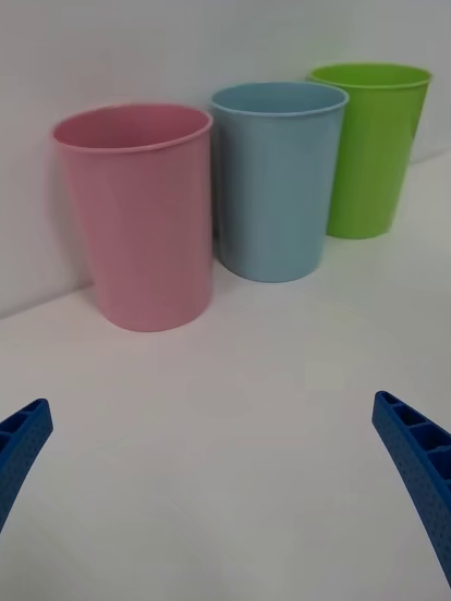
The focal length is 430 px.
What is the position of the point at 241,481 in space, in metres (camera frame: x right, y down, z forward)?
(0.013, 0.152, 0.364)

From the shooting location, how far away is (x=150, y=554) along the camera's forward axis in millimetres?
320

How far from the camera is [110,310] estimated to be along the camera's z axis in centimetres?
50.8

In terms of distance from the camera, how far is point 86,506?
13.84 inches

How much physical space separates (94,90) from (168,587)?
478 mm

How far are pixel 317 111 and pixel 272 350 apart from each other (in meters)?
0.260

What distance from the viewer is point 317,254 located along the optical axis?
585mm

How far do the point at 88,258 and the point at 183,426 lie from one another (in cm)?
21.4

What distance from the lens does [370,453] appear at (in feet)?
1.242

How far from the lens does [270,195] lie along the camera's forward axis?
1.630 ft

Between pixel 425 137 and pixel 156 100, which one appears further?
pixel 425 137

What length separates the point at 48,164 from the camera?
48.0 cm

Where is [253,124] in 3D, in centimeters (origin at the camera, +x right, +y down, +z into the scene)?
(2.9, -18.6, 44.7)

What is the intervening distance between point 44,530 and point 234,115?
1.398 feet

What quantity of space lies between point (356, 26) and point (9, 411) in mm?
688

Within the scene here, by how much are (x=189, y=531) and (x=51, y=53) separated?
467mm

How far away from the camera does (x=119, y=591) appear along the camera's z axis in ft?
0.991

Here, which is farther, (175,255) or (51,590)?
(175,255)

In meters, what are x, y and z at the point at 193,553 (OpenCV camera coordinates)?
(-0.024, 0.188, 0.321)

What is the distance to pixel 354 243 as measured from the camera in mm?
654

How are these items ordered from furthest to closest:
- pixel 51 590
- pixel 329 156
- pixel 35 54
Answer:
pixel 329 156, pixel 35 54, pixel 51 590

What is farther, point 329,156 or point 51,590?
point 329,156

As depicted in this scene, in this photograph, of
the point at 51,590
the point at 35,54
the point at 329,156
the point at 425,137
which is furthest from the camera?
the point at 425,137
